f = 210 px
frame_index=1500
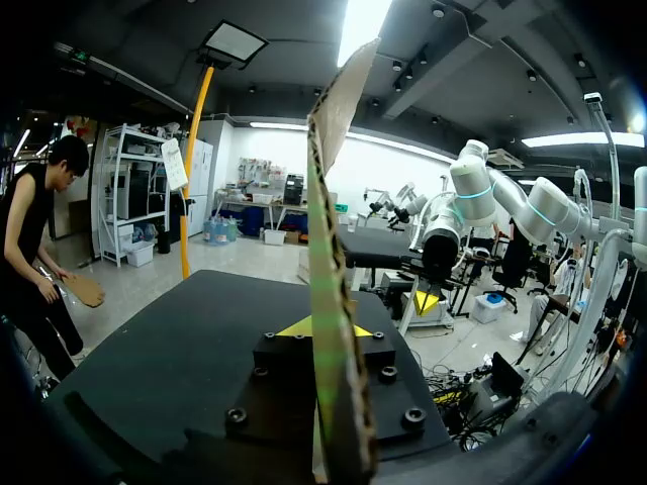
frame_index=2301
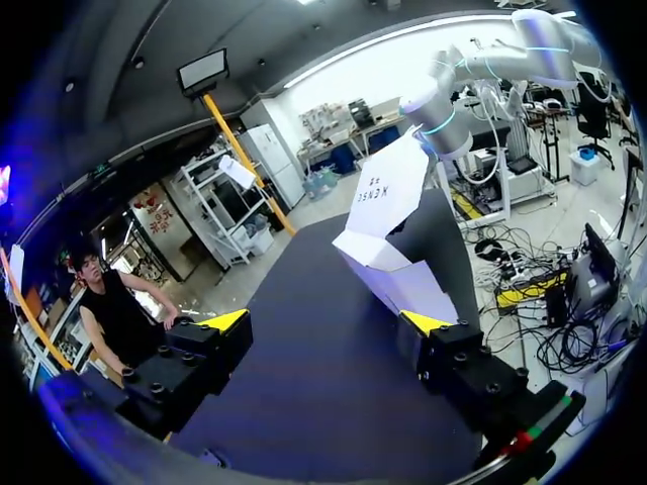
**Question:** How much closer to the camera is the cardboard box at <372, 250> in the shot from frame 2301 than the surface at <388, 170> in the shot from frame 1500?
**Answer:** 14.7 ft

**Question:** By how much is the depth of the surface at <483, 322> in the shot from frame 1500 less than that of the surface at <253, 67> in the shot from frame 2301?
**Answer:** 5.7 ft

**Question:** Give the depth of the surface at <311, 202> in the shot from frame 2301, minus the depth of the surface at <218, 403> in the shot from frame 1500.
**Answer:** 12.9 ft

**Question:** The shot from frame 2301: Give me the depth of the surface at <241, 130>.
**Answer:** 14.5 ft

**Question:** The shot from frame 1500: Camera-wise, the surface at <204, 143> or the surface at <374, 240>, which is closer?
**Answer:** the surface at <374, 240>

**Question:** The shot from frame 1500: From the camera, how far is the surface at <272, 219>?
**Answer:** 14.6 ft

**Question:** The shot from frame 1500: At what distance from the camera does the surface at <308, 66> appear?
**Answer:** 9.5 ft

